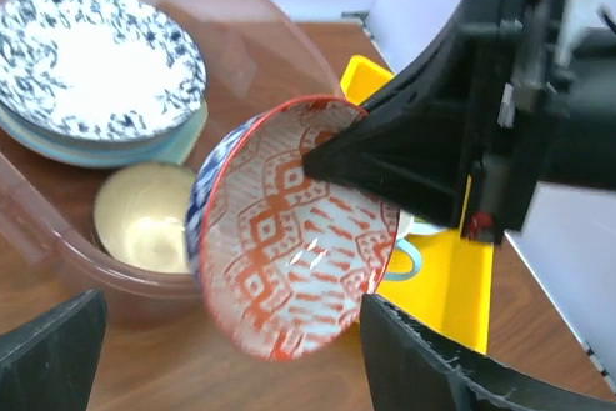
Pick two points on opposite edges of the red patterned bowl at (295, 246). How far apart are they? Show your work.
True size ≈ 12.1 cm
Edges: (255, 355), (344, 100)
Apparent size = sqrt((344 - 255)^2 + (355 - 100)^2) = 270 px
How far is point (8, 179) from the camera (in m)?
0.296
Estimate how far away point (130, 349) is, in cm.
42.8
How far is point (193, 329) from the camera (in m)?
0.458
